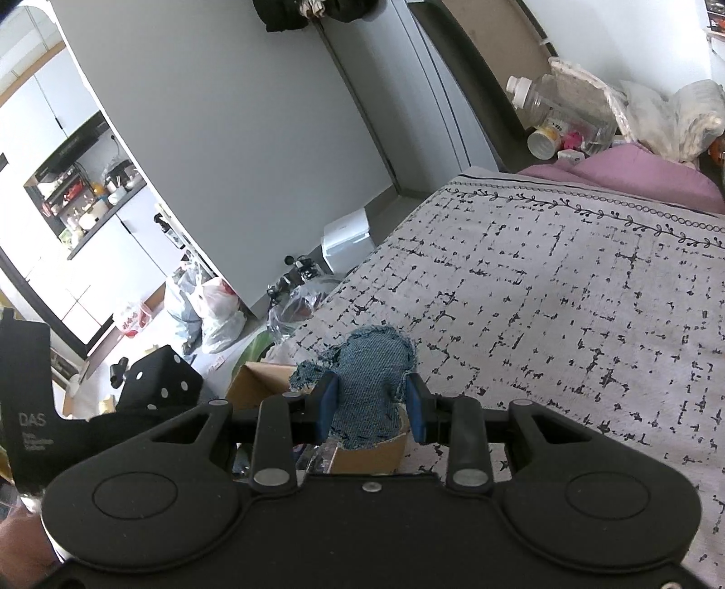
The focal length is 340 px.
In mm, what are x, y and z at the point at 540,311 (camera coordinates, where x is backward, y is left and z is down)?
(-315, -172, 14)

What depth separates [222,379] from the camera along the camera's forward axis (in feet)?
4.01

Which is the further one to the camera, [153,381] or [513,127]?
[153,381]

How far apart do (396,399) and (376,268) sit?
0.35 meters

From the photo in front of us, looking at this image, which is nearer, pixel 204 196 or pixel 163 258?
pixel 204 196

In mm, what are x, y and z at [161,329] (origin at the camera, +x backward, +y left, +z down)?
(-1807, 1308, 192)

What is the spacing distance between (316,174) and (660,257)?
4.301ft

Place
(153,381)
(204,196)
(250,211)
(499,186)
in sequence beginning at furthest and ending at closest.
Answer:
(250,211) → (204,196) → (153,381) → (499,186)

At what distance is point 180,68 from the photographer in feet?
2.79

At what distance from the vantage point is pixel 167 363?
3.543 feet

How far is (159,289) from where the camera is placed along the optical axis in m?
2.12

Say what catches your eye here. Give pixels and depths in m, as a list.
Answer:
- denim plush (374, 362): 0.142 m
- cardboard box (258, 378): 0.329 m

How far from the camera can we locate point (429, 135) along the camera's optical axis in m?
1.22

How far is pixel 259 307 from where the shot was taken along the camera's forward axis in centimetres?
137.8

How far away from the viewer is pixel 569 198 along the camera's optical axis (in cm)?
38.7

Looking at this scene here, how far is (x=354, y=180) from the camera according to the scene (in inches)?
58.21

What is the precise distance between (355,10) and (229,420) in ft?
4.10

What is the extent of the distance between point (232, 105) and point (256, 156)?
23.1 centimetres
